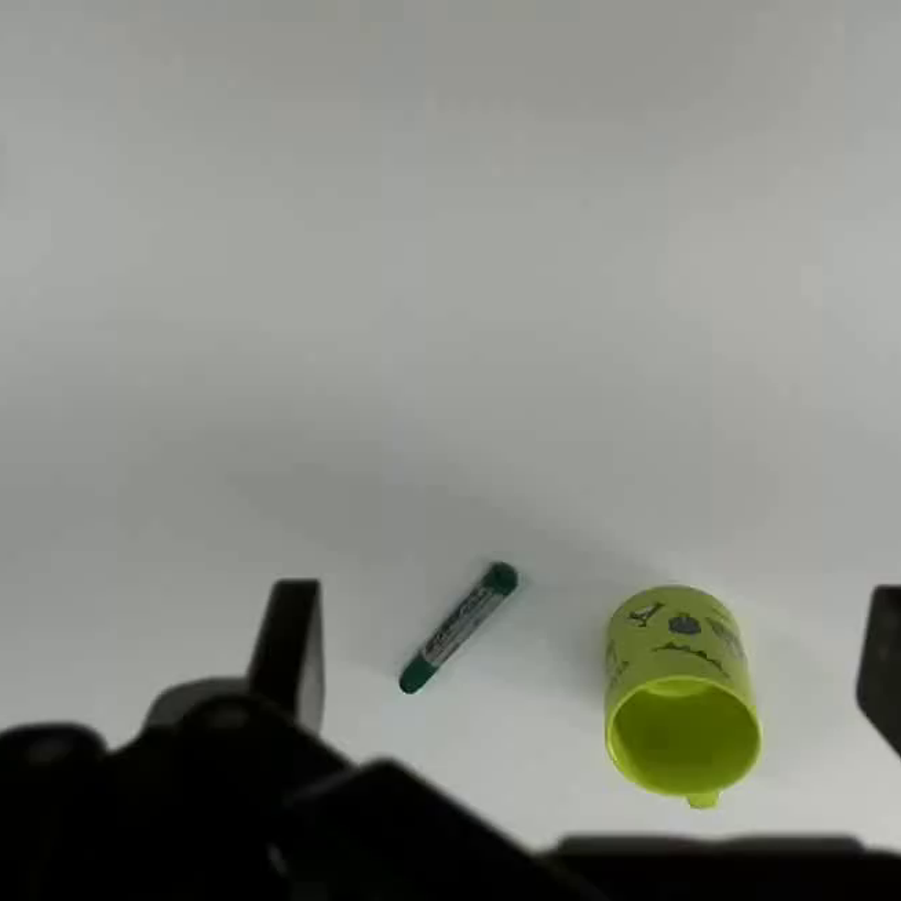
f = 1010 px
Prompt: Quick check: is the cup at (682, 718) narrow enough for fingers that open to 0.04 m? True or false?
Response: False

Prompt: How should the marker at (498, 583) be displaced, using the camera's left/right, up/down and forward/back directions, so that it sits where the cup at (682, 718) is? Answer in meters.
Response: Right 0.118 m, down 0.086 m and forward 0.010 m

